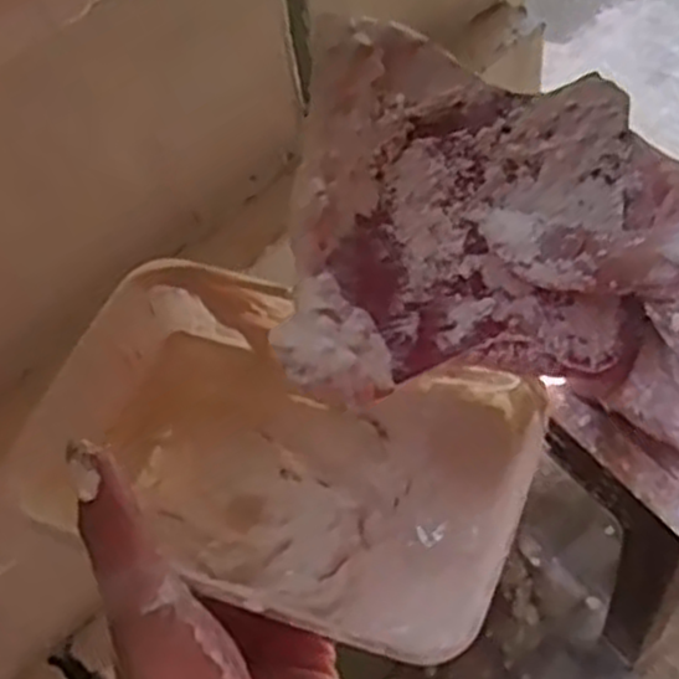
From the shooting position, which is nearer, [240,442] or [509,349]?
[509,349]

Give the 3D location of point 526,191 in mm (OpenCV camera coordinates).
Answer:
(63, -49, 306)

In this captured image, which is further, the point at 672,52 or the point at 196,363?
the point at 672,52

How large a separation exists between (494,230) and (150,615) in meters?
0.157

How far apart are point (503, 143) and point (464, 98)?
0.019 metres

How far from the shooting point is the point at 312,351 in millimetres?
276

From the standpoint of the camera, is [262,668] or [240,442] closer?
[262,668]

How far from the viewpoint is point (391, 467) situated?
35.2 cm

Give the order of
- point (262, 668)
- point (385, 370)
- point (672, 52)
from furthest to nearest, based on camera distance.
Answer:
1. point (672, 52)
2. point (262, 668)
3. point (385, 370)

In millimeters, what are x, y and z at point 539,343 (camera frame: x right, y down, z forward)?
(65, 1, 298)

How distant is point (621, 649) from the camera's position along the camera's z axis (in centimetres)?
148.1

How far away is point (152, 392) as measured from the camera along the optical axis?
379mm

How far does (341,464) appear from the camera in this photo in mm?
359

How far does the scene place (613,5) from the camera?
2.267m

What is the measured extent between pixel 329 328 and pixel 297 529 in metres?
0.093

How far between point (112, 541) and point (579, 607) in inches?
54.08

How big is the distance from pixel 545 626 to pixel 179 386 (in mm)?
1289

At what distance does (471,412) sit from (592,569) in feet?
4.293

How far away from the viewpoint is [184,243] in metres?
0.557

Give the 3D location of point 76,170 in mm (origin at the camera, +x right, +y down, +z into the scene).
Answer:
(-129, -83, 466)

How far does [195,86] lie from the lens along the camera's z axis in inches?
19.72

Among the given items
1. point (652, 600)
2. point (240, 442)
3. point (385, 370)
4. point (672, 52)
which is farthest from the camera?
point (672, 52)

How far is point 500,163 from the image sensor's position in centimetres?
30.5
